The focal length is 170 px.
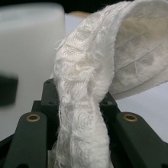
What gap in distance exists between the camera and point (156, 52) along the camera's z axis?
0.397ft

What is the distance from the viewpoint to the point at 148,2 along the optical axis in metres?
0.087

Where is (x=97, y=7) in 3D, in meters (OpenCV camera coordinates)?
(0.096, -0.579, 1.274)

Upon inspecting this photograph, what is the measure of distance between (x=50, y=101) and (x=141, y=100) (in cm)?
19.0

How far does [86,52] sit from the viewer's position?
8.6 cm

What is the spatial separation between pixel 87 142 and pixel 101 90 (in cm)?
2.7

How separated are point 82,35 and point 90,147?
58mm

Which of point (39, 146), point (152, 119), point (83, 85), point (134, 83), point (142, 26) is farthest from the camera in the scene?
point (152, 119)

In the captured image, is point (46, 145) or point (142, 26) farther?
point (142, 26)

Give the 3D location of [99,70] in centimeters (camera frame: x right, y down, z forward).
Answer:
(0.7, -0.7, 8.2)

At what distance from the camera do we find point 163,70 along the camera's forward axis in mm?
134

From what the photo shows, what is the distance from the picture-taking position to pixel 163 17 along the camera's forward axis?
10.1 cm

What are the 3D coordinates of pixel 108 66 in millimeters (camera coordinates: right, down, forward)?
(11, -8, 81)

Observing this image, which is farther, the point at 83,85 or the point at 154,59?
the point at 154,59

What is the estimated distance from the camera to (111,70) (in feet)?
0.268

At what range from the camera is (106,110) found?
0.084 meters

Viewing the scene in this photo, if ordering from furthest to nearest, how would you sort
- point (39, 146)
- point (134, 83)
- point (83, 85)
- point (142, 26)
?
point (134, 83) > point (142, 26) > point (83, 85) > point (39, 146)

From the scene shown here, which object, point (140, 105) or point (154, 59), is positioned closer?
point (154, 59)

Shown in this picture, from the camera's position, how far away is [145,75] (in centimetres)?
12.8

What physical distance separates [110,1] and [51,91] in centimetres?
141.1

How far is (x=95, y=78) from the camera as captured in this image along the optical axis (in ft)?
0.269

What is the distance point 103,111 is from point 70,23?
45.3cm

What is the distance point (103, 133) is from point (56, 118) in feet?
0.081
